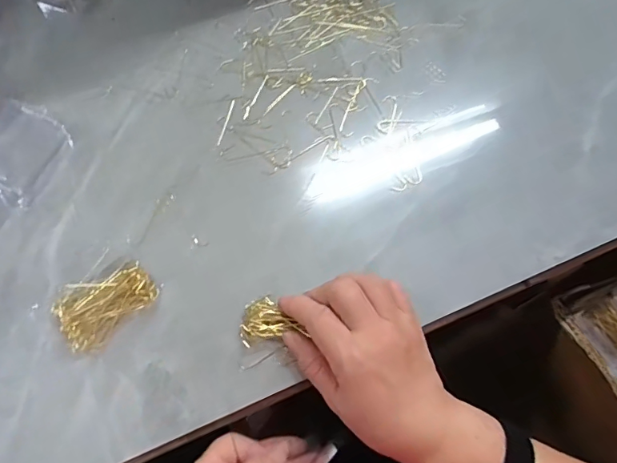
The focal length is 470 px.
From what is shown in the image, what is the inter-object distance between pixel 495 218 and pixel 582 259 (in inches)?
3.25

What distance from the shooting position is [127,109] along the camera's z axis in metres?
0.43

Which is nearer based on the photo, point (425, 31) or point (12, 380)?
point (12, 380)

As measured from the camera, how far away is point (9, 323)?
34.5 centimetres

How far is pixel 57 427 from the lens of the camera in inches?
12.58

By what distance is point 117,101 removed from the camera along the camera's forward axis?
43.7 centimetres

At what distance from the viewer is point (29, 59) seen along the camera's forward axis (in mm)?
447

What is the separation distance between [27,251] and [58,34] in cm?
23.5

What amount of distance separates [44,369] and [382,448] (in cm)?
24.5

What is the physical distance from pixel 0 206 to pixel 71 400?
0.17m

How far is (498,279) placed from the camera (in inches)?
15.53

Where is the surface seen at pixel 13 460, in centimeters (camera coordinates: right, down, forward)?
(-20.1, 15.6, 31.1)

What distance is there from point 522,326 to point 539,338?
0.02m

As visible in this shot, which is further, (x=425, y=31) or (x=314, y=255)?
(x=425, y=31)

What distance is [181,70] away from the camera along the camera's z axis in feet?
1.50

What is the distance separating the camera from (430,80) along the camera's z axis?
1.564 ft

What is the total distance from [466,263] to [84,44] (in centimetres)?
42.0

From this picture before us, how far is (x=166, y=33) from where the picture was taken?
47.7 cm

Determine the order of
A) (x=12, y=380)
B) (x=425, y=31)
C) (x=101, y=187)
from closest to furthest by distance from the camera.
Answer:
(x=12, y=380) → (x=101, y=187) → (x=425, y=31)

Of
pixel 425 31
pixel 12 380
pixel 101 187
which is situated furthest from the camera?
pixel 425 31

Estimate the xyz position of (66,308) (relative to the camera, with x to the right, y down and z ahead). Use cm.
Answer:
(-17.9, 5.7, 33.9)

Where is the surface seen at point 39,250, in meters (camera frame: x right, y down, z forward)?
(-0.217, 0.015, 0.369)
